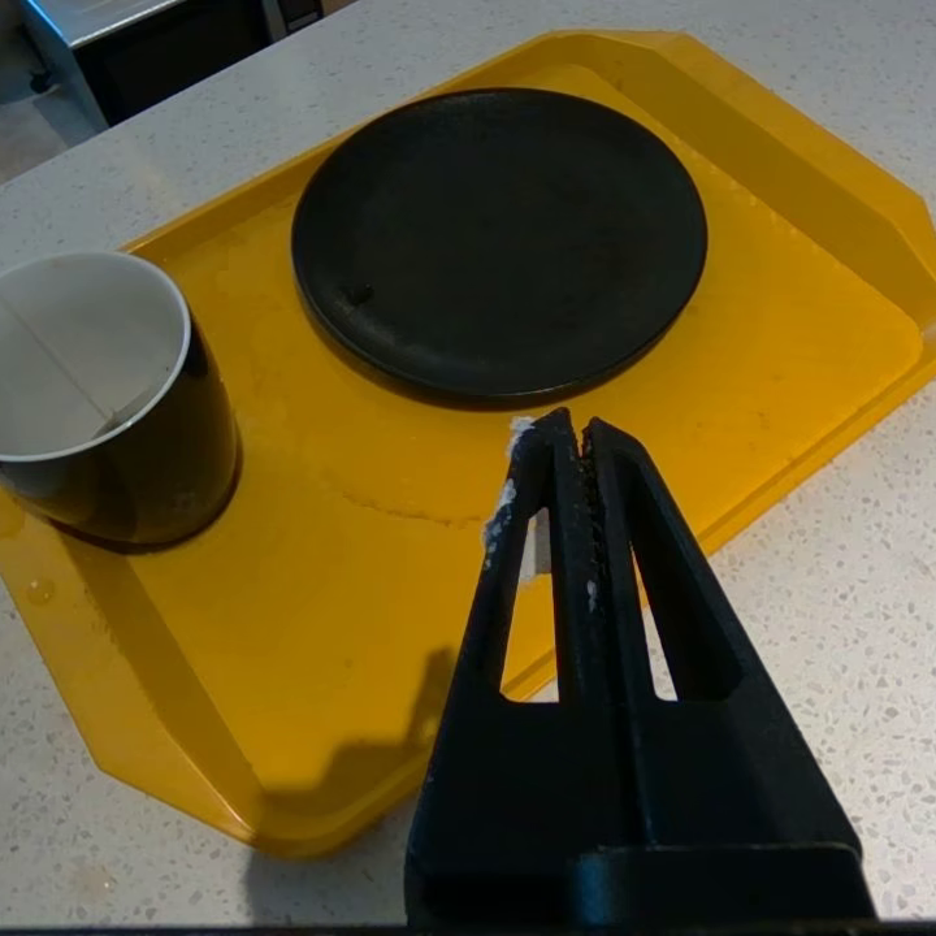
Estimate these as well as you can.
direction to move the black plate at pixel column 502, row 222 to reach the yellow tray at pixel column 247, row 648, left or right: left
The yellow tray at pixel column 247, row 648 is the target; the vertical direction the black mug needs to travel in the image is down.
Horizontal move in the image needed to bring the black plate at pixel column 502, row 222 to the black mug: left.
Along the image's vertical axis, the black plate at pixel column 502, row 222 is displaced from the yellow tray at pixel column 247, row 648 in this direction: up.
